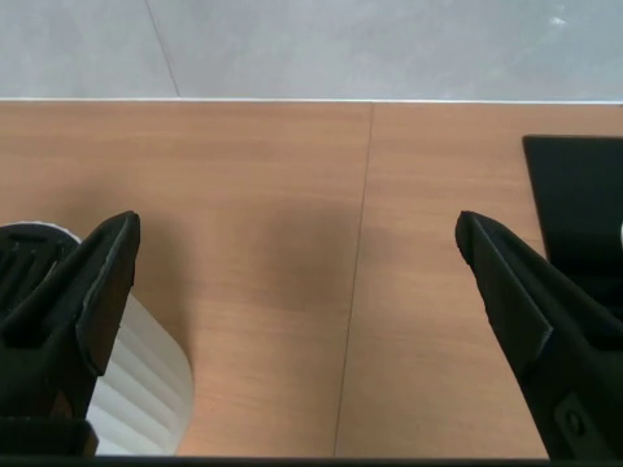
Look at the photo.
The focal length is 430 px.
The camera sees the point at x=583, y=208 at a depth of 50.7 cm.
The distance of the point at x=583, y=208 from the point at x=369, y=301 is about 27.0 cm.
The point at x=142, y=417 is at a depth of 30.0 cm.
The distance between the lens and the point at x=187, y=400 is 37.3 cm.
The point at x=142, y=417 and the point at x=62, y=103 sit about 66.6 cm from each other.
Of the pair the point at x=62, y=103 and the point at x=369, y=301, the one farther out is the point at x=62, y=103.
